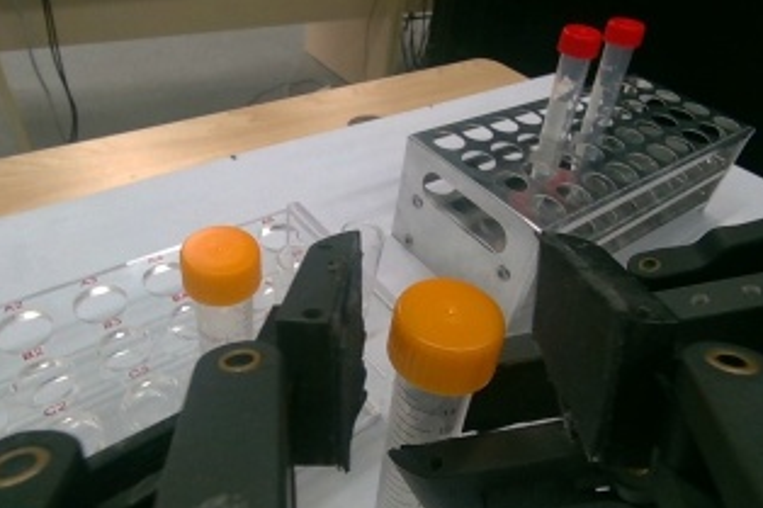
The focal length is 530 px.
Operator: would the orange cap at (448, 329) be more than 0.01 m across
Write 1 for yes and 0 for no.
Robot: 1
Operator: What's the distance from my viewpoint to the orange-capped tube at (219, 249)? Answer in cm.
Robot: The orange-capped tube at (219, 249) sits about 14 cm away.
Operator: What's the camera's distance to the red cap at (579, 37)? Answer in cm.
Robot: It's about 28 cm away.
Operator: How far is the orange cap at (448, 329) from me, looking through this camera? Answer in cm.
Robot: About 10 cm from the camera.
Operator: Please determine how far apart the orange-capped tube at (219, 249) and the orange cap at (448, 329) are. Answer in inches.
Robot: Approximately 3 in.
